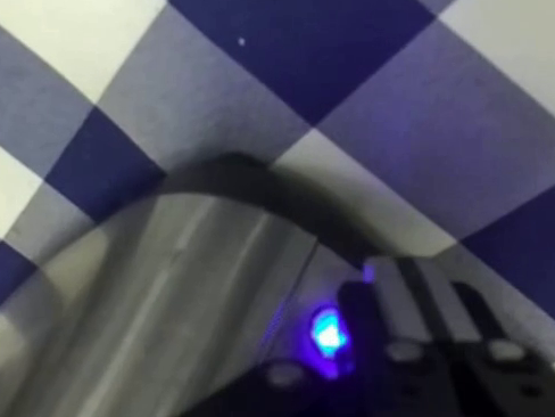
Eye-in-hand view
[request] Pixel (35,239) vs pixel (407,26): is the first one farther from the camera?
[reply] Yes.
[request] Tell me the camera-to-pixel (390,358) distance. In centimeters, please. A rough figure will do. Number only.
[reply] 13
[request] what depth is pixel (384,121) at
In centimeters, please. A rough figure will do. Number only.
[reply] 20
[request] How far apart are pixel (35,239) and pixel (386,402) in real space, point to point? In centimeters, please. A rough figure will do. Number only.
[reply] 19
